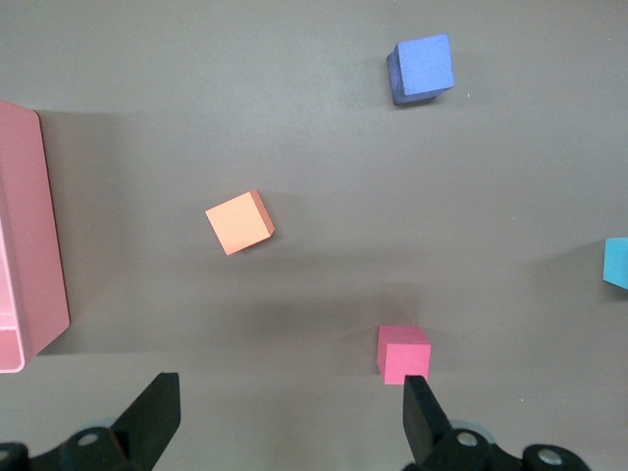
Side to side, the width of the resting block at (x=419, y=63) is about 3 inches.
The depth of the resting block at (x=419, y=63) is 17 inches.
